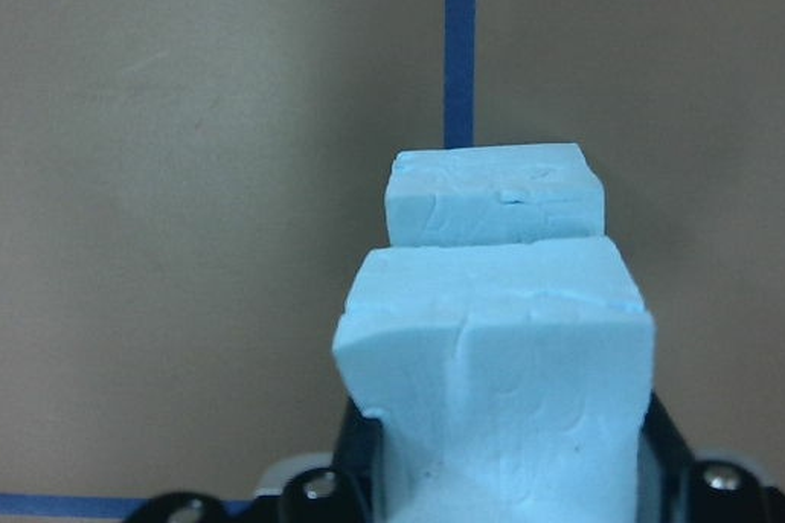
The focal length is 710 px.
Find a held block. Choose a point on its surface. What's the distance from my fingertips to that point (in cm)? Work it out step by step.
Where the fingertips would meet: at (497, 413), depth ≈ 16.0 cm
Held block: at (494, 377), depth ≈ 13.1 cm
Ahead = object depth - fingertip depth = 13.1 - 16.0 = -2.9 cm
Right of the fingertips ≈ -0.3 cm
Down from the fingertips ≈ -1.7 cm
Distance = √(ahead² + right² + down²) = √((-2.9)² + (-0.3)² + (-1.7)²) = 3.4 cm
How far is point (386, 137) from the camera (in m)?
0.242
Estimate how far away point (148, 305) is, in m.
0.261
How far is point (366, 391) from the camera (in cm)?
13.3
